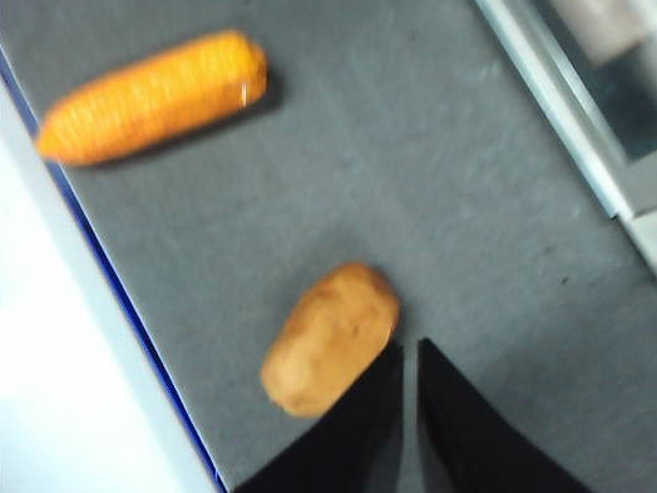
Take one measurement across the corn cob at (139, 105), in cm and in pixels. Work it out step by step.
Actual span: about 13.9 cm
Edges: (37, 147), (265, 56)
Span in the image = sqrt((265 - 37)^2 + (147 - 56)^2) = 245 px
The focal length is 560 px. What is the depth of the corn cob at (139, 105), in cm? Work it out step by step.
Depth = focal length * actual span / span in the image = 560 * 13.9 / 245 = 31.8 cm
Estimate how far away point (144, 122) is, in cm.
32.6
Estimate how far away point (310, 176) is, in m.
0.38
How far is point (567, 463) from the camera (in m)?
0.38
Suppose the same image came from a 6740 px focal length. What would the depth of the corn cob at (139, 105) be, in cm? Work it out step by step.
Depth = focal length * actual span / span in the image = 6740 * 13.9 / 245 = 382.4 cm
